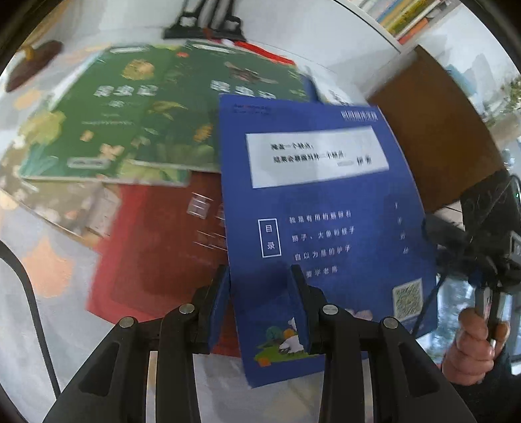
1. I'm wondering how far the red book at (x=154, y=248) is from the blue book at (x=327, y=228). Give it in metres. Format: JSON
{"value_m": 0.117}
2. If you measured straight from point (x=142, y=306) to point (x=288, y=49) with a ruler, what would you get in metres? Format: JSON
{"value_m": 0.491}
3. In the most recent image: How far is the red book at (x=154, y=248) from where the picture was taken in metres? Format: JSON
{"value_m": 0.116}
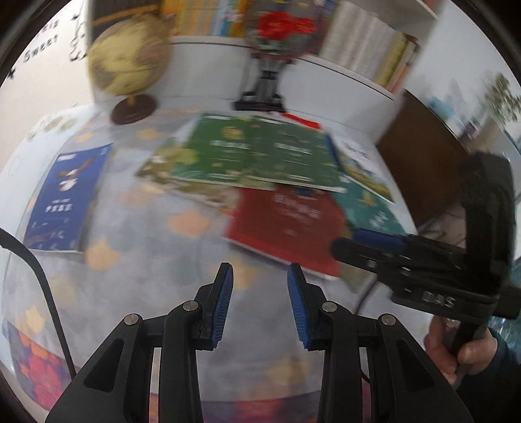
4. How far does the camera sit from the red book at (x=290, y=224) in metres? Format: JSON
{"value_m": 0.285}
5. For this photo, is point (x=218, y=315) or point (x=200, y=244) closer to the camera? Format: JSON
{"value": "point (x=218, y=315)"}
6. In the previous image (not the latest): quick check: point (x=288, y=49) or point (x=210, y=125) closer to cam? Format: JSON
{"value": "point (x=210, y=125)"}
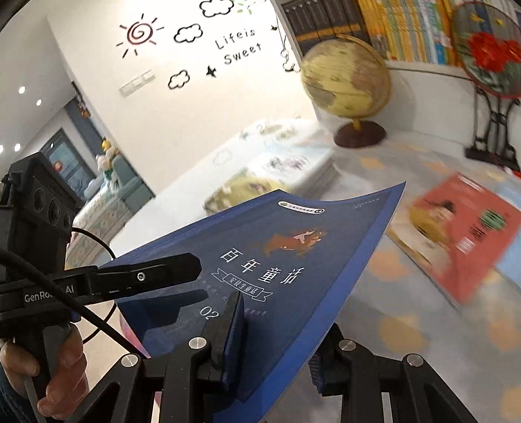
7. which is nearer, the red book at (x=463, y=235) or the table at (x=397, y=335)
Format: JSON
{"value": "table"}
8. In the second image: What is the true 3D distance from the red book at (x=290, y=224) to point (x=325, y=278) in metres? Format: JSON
{"value_m": 0.091}
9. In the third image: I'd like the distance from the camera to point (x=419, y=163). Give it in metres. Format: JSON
{"value_m": 0.370}
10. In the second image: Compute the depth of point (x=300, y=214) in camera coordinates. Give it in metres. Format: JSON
{"value_m": 0.297}
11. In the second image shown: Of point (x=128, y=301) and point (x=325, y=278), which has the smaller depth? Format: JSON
{"value": "point (x=128, y=301)"}
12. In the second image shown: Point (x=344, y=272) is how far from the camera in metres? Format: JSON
{"value_m": 0.279}
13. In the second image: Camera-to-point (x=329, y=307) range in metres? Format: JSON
{"value_m": 0.077}
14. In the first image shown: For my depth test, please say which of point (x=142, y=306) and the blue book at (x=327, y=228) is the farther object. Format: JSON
{"value": "blue book at (x=327, y=228)"}
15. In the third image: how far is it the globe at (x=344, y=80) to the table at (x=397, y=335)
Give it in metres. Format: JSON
{"value_m": 0.428}
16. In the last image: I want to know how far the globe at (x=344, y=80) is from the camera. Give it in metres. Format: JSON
{"value_m": 0.367}
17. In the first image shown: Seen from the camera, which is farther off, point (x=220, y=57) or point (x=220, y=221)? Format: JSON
{"value": "point (x=220, y=57)"}
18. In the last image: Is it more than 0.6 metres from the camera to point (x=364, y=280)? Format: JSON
{"value": false}
